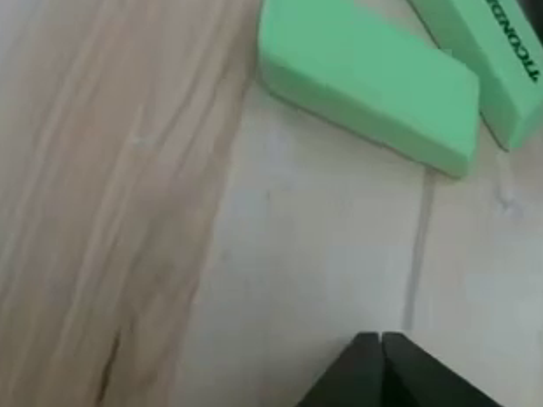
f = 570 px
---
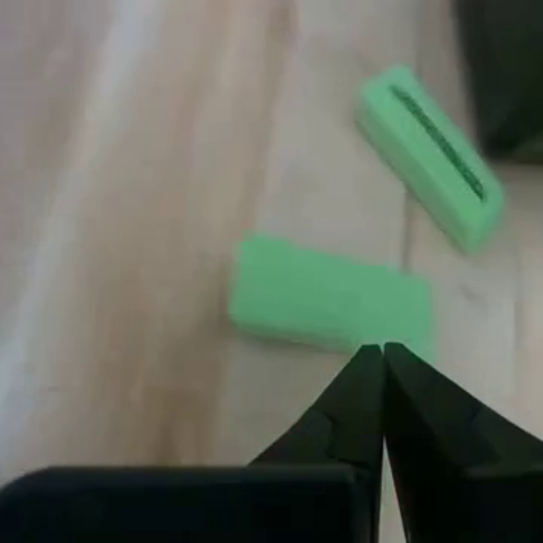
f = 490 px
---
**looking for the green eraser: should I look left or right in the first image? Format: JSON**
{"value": "right"}

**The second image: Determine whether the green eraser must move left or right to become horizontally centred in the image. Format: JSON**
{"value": "left"}

